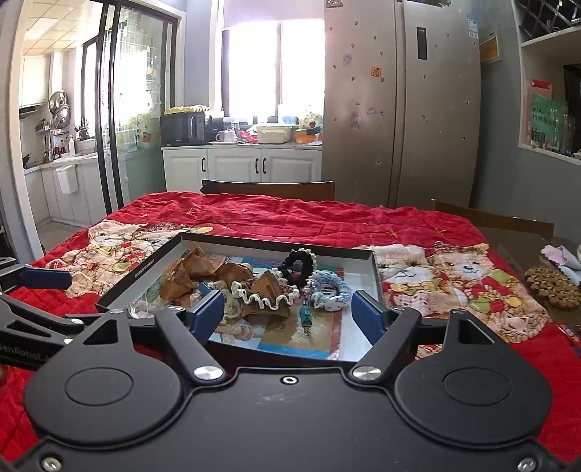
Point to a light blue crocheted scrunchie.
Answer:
[331, 290]

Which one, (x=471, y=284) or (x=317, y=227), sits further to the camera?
(x=317, y=227)

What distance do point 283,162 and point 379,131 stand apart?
2.493ft

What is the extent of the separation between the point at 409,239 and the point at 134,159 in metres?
2.176

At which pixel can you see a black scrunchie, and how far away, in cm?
(299, 264), 39.5 cm

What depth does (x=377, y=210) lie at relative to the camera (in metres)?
0.651

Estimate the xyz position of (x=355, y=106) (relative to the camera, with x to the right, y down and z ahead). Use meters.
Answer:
(0.357, -0.653, 1.312)

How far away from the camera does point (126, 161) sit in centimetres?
185.7

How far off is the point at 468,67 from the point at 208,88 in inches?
81.81

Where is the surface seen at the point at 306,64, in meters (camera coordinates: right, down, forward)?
(0.151, -1.384, 1.983)

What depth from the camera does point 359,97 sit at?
128.7 cm

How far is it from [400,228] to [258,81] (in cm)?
212.6

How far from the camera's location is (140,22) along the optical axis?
1543 millimetres

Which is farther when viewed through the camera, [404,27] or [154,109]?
[154,109]

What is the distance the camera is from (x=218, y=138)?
2058 mm

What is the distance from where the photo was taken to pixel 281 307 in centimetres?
30.0

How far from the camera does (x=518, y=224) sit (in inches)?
24.91

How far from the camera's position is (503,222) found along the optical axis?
25.78 inches

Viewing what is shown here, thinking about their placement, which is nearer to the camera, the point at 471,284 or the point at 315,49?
the point at 471,284
